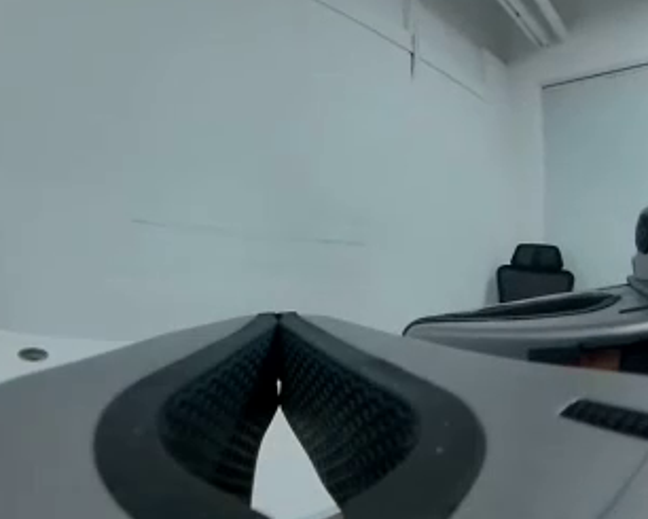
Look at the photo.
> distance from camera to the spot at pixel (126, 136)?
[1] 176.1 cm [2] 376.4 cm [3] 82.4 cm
3
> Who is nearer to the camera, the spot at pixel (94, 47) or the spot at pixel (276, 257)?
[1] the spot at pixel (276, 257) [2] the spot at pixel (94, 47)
2
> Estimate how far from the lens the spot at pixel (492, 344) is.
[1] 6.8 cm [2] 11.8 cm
2
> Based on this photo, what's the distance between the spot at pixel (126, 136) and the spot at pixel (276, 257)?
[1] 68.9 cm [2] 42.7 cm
1
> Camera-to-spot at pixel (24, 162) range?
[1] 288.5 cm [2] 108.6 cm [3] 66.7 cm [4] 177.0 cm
3
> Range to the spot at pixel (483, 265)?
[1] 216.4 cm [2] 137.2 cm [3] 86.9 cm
1
